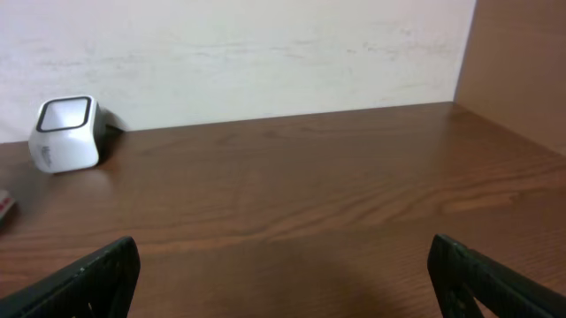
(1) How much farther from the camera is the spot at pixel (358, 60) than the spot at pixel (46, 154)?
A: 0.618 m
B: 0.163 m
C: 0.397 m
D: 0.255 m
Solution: B: 0.163 m
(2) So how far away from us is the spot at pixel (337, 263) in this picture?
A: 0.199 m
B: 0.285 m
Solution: B: 0.285 m
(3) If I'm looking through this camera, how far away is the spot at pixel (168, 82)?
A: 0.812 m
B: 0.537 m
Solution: B: 0.537 m
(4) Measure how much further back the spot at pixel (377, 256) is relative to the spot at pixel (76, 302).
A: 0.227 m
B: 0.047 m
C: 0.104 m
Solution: A: 0.227 m
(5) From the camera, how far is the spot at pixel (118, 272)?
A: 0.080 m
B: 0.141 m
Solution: A: 0.080 m
